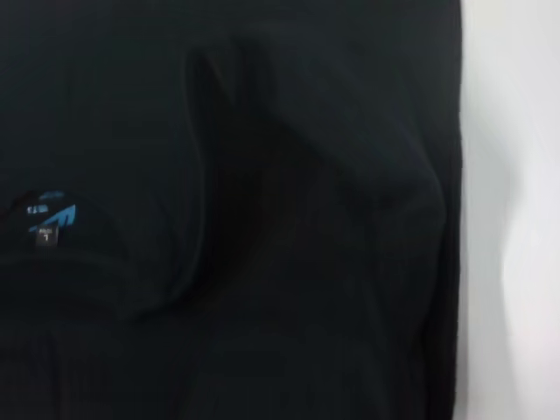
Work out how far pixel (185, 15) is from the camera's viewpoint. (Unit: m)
0.376 m.
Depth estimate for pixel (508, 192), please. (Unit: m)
0.256 m.
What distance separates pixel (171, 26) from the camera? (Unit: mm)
376 mm.
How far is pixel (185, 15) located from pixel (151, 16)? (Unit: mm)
30 mm.
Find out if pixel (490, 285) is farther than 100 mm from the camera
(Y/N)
Y.
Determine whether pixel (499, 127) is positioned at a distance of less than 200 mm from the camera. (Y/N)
N.
